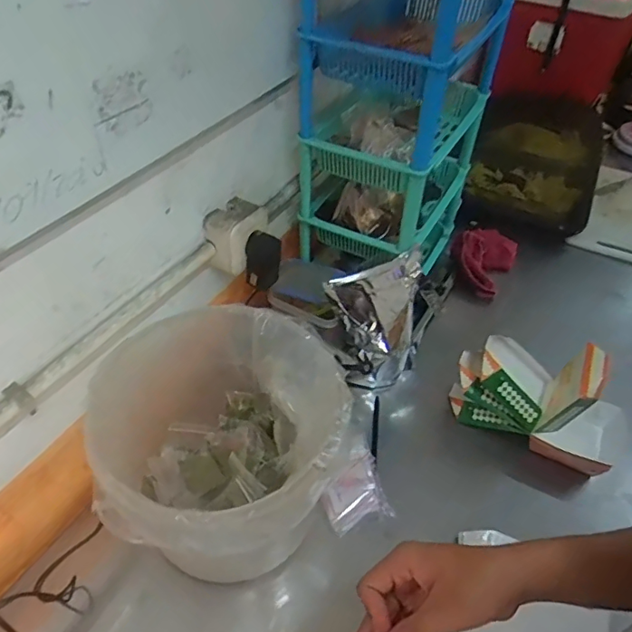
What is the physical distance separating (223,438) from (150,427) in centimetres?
10.1

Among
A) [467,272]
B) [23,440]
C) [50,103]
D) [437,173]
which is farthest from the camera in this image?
[467,272]

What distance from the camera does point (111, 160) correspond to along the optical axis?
500 millimetres

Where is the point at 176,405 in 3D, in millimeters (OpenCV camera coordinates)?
(-182, 116, 674)

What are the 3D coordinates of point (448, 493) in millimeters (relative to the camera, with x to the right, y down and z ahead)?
(225, 301, 881)

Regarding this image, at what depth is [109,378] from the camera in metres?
0.581

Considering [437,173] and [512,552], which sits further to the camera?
[437,173]

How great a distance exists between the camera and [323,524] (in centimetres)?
67.5

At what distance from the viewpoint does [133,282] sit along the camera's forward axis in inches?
24.27

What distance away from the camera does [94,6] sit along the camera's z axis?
0.424 meters

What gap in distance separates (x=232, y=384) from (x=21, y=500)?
0.276 m

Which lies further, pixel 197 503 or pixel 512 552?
pixel 197 503

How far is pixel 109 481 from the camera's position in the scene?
47.6 cm

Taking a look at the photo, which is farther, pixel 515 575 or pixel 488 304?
pixel 488 304

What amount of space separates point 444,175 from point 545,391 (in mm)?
420

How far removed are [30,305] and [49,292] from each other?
23 millimetres

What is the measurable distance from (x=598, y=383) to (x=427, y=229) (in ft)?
1.368

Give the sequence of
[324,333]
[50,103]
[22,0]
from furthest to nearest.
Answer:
1. [324,333]
2. [50,103]
3. [22,0]

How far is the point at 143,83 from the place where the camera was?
494 millimetres

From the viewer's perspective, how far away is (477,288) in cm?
105.4

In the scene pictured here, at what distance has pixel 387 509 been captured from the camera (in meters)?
0.680

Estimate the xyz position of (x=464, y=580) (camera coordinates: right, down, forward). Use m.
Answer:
(0.116, 0.208, 0.408)

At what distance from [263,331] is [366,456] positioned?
0.242m
